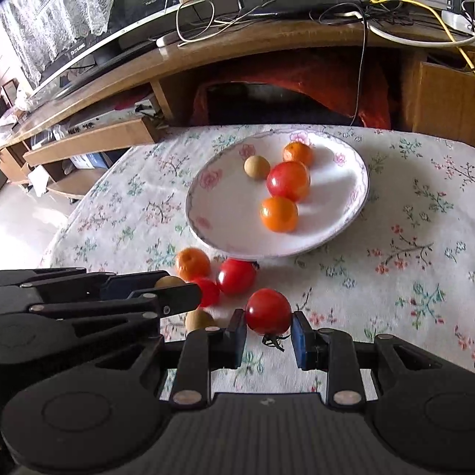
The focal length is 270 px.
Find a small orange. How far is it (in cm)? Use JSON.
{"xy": [296, 152], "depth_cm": 27.8}
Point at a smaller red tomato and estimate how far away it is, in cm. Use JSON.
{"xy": [210, 292], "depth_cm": 22.6}
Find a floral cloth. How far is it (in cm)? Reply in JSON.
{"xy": [421, 269], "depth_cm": 20.6}
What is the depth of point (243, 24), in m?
0.365
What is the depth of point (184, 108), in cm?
44.3
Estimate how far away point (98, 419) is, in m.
0.042
